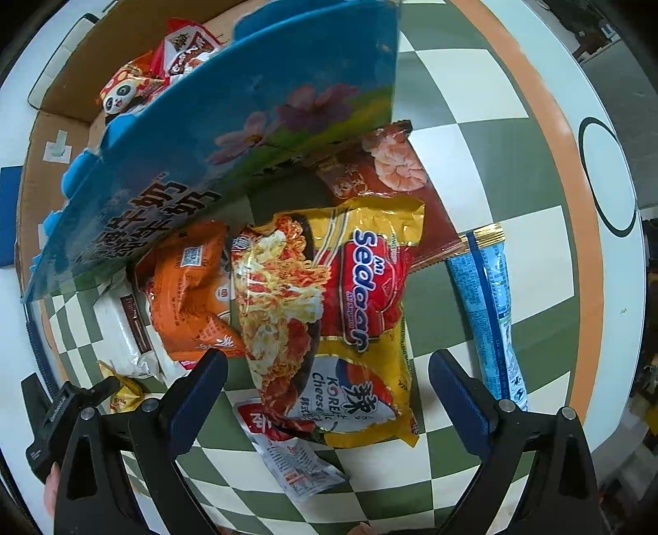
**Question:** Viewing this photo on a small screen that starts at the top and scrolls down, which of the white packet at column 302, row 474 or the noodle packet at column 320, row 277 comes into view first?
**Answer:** the noodle packet

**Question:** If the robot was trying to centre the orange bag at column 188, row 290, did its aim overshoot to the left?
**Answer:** no

